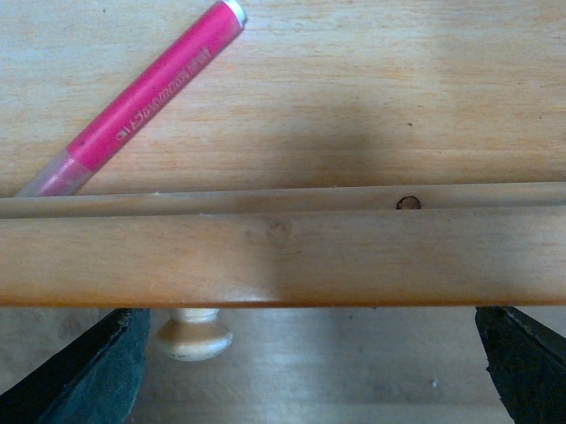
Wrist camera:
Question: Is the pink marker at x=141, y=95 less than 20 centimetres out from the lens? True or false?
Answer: True

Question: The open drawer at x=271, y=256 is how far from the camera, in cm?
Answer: 6.8

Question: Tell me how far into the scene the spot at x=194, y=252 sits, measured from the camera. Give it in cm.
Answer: 7.1

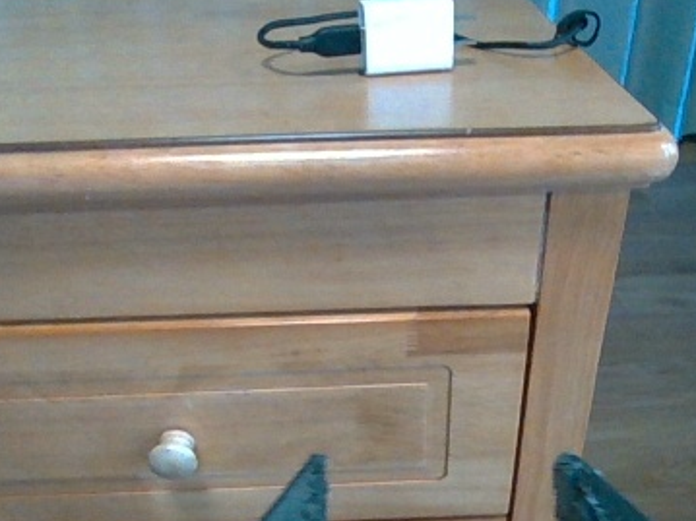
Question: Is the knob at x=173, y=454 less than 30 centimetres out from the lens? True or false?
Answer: False

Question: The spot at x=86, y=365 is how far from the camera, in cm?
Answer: 38.4

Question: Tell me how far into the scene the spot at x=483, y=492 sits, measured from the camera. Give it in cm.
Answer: 43.3

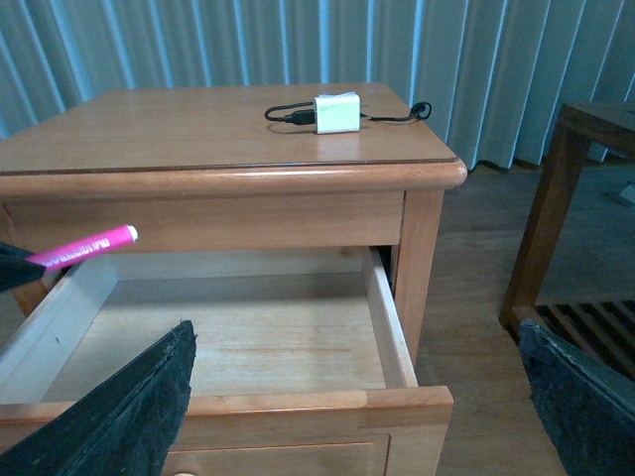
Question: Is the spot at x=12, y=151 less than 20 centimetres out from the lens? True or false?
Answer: False

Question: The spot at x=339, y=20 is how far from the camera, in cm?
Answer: 127.5

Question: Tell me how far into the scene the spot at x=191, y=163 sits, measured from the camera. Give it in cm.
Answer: 35.6

